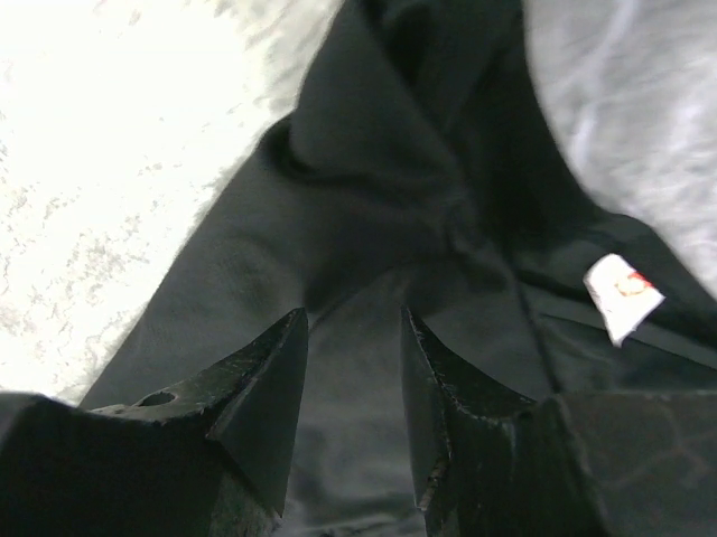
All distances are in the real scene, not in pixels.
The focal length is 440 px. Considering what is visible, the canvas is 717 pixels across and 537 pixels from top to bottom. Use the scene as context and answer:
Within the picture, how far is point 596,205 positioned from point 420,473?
0.105 metres

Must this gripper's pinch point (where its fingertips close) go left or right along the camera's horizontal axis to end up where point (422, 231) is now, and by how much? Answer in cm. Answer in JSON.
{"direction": "right", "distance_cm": 2.4}

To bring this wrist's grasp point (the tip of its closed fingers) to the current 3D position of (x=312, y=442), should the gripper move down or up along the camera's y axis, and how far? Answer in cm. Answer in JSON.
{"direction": "down", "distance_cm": 6.1}

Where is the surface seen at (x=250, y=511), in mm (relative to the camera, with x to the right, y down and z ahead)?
(-22, 46, 82)

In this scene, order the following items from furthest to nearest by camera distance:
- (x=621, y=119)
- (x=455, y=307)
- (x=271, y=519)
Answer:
(x=455, y=307) > (x=621, y=119) > (x=271, y=519)

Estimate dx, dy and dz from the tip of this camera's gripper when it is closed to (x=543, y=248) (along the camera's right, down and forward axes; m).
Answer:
(0.066, -0.024, 0.003)

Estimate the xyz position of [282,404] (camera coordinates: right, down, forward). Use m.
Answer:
(-0.021, 0.034, 0.109)

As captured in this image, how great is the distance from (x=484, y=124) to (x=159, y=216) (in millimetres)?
106

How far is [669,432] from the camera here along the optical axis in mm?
32

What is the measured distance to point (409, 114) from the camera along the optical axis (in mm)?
126

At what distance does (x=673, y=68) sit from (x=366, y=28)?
8.7 centimetres

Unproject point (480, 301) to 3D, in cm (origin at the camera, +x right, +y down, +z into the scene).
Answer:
(4.2, 1.3, 16.3)

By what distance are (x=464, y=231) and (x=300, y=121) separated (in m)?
0.064

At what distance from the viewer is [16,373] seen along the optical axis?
7.01 inches

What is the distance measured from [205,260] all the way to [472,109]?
0.324 ft

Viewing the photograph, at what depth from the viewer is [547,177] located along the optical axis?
139mm

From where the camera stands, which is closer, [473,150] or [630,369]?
[473,150]

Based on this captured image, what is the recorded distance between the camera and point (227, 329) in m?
0.162

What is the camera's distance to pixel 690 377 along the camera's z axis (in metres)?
0.182

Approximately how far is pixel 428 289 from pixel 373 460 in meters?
0.093

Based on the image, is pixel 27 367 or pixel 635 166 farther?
pixel 27 367

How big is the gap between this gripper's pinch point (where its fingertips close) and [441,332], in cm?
4.0

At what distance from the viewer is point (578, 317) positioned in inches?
6.64

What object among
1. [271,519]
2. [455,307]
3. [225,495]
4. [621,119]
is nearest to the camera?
[225,495]

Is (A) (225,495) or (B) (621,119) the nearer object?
(A) (225,495)

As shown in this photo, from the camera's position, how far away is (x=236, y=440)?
73 millimetres

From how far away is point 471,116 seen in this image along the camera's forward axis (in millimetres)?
129
